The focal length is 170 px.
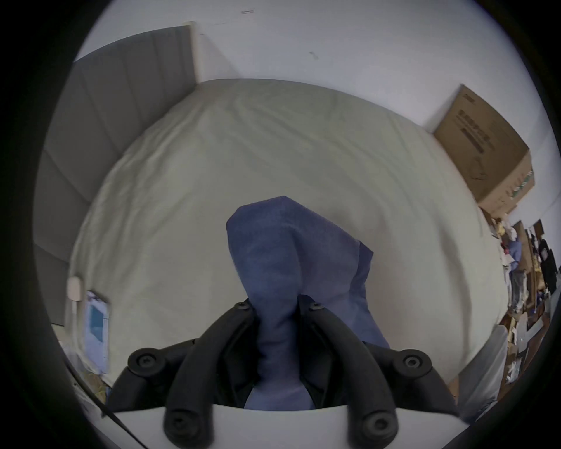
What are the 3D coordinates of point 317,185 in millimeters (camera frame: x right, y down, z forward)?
(69, -75, 306)

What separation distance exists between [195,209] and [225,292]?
14.8 cm

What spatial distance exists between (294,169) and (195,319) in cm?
31.2

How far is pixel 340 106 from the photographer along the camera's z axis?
532mm

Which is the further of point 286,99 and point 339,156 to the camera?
point 286,99

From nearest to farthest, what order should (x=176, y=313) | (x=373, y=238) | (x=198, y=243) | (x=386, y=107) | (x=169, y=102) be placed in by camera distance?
(x=176, y=313) → (x=198, y=243) → (x=373, y=238) → (x=169, y=102) → (x=386, y=107)

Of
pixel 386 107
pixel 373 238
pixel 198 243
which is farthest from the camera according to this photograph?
pixel 386 107

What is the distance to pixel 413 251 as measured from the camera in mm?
263

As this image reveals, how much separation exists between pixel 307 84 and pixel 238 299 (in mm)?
969

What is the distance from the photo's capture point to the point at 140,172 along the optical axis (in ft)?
0.940

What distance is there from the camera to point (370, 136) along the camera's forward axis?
0.435 meters

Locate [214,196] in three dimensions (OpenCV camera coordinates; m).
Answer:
(-0.117, -0.051, 0.274)

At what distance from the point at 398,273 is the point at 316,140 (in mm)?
351

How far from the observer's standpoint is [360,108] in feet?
1.846

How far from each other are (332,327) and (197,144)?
1.399 ft

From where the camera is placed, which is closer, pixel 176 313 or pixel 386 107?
pixel 176 313

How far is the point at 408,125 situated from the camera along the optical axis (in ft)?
2.006

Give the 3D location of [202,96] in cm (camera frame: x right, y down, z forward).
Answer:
(-31.9, -52.2, 49.2)

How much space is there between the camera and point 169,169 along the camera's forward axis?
296 millimetres

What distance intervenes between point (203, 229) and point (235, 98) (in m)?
0.531

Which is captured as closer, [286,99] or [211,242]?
[211,242]

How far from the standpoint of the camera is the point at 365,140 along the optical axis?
0.417 metres

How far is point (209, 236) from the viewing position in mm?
241
